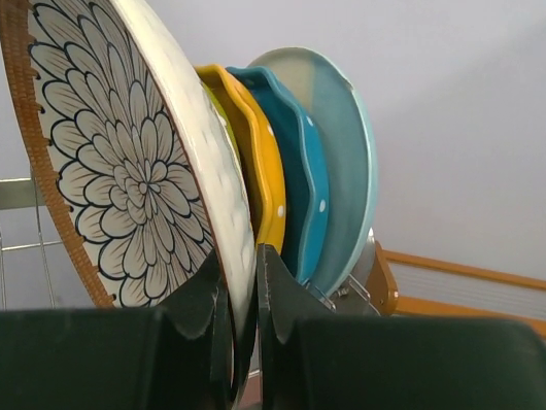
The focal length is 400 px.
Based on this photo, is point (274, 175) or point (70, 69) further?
point (274, 175)

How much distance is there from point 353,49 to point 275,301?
387 mm

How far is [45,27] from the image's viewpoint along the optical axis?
17.6 centimetres

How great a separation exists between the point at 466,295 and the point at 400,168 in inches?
8.98

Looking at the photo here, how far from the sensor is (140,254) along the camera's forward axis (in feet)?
0.74

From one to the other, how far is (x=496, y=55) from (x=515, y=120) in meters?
0.09

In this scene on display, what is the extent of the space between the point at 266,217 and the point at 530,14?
1.301ft

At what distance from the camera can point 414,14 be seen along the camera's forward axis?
41.4 centimetres

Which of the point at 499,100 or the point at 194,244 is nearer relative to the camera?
the point at 194,244

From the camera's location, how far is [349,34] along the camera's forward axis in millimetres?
415

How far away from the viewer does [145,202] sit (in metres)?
0.21

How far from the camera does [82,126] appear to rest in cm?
21.6

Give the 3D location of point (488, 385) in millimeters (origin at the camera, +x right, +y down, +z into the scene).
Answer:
(17, 14, 32)

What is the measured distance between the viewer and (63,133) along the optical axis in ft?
0.72

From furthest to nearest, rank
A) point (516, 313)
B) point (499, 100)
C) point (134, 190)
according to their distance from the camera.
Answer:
point (516, 313)
point (499, 100)
point (134, 190)

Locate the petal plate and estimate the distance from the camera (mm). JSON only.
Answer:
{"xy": [117, 165], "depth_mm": 219}

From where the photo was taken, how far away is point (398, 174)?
0.49m

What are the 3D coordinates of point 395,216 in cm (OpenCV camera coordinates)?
(15.4, 1.5, 51.7)
